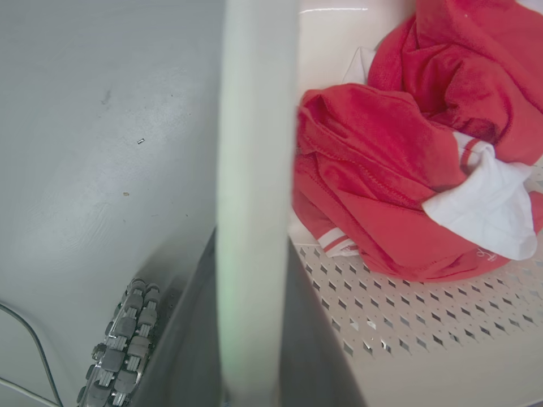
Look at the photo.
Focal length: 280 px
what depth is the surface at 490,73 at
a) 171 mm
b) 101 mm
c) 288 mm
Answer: a)
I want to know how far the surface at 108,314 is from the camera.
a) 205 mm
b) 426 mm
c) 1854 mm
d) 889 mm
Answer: b)
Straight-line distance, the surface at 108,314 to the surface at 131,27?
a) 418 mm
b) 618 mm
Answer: a)
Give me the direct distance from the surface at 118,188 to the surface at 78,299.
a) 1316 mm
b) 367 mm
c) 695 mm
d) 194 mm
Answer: d)
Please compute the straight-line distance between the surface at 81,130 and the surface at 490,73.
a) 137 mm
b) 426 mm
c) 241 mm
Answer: b)
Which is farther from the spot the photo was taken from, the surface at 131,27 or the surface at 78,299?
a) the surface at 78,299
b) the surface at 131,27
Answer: a)
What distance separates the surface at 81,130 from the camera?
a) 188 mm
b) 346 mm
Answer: b)
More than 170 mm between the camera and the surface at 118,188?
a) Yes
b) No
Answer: a)
